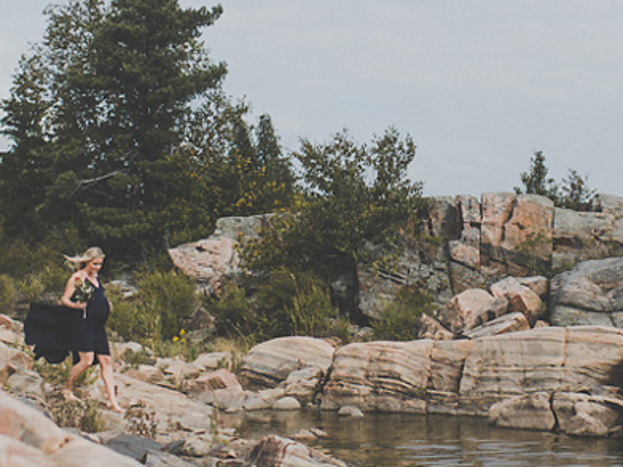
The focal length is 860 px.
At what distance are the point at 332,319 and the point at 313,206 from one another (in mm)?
3900

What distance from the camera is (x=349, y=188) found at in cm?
2437

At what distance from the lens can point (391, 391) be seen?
15937mm

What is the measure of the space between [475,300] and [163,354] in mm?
7135

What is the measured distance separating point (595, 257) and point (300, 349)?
926cm

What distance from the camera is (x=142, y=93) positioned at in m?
32.7

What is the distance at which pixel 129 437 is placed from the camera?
9265 millimetres

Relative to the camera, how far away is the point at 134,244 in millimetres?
31728

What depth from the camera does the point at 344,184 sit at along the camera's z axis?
966 inches

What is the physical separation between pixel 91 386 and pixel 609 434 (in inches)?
296

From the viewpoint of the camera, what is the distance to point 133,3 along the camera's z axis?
32608mm

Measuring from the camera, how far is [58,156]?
104 feet

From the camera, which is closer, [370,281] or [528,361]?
[528,361]

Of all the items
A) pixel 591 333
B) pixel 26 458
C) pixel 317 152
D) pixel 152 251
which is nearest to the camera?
pixel 26 458

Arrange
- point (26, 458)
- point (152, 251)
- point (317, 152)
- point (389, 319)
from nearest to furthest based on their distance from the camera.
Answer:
point (26, 458), point (389, 319), point (317, 152), point (152, 251)

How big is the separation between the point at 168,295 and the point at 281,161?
40.1ft

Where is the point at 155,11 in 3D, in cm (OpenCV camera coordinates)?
(-604, -858, 3262)

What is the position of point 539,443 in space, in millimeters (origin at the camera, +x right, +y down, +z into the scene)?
(3133, 2895, 12289)

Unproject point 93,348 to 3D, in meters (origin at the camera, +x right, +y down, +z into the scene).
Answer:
(-2.79, 1.46, 10.90)

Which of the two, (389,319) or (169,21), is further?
(169,21)

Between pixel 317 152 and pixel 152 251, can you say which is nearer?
pixel 317 152

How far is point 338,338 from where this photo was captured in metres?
20.8

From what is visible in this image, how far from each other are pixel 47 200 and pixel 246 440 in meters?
22.6
